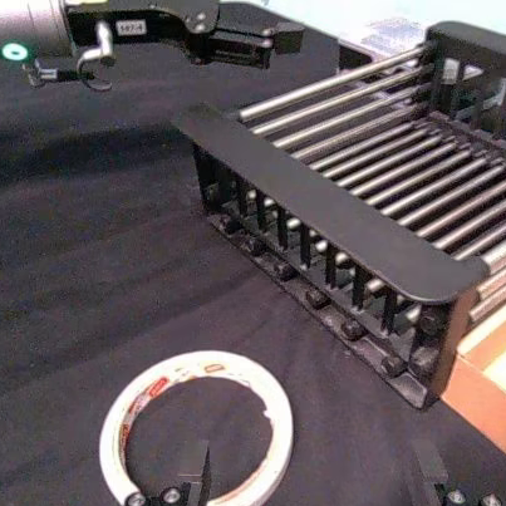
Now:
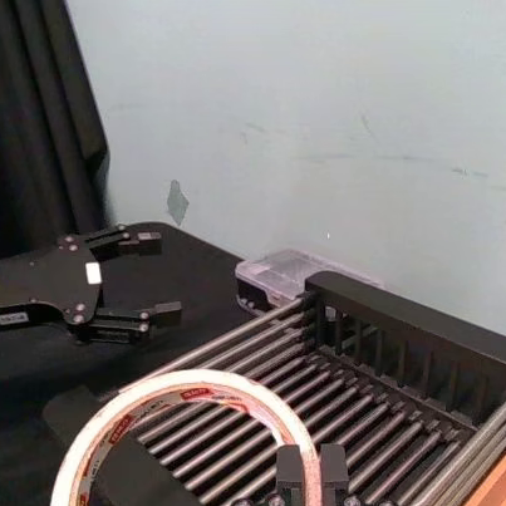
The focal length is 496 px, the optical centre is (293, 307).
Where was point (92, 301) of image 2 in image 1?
[212, 13]
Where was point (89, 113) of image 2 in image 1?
out of view
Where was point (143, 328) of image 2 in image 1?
[267, 44]
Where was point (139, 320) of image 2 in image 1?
[262, 37]
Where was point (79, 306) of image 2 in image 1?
[200, 15]
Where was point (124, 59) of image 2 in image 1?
out of view
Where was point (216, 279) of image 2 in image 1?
[312, 56]
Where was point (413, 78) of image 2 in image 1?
out of view
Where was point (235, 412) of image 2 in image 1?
[342, 164]
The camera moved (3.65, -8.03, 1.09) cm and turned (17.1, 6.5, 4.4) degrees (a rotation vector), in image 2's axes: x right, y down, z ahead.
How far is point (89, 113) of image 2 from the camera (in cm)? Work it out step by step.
Same point in image 1: out of view, so can't triangulate
Estimated depth ≈ 93.2 cm
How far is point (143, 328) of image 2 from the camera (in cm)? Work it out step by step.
Same point in image 1: (267, 44)
Lens distortion: small
Corrected for the turn = (267, 44) rotated by (-17.1, -6.5, -4.4) degrees = (202, 214)
Parallax in y = 214 - 328 = -114 px
Pixels from centre = 214 - 307 = -93 px
Depth = (focal length · move down - pixels from centre · move ahead) / parallax = (496 · (-8.03) - (-93) · 1.09) / (-114) = (-3982.88 - (-101.37)) / (-114) = -3881.51 / (-114) = 34.0 cm
